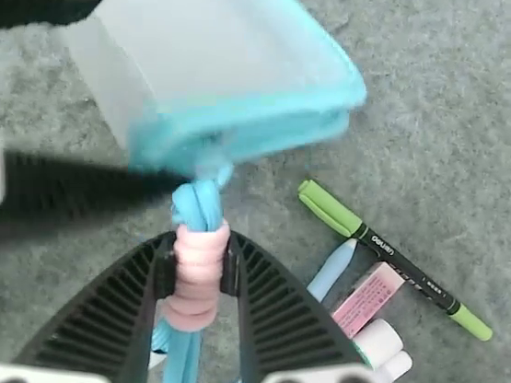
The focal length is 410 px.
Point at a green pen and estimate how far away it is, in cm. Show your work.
Position in the image: (382, 254)
Opposite edges: (299, 185), (487, 340)
Apparent size = √((487 - 299)² + (340 - 185)²) = 244 px
Physical size ≈ 14.4 cm
Distance = focal length × physical size / apparent size = 410 × 14.4 / 244 = 24.2 cm
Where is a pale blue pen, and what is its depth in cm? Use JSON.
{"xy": [331, 271], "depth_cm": 24.8}
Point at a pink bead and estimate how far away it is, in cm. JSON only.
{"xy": [197, 271], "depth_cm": 12.0}
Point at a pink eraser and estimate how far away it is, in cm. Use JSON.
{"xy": [366, 298], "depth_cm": 24.5}
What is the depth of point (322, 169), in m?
0.262
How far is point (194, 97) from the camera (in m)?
0.223
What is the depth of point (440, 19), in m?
0.259
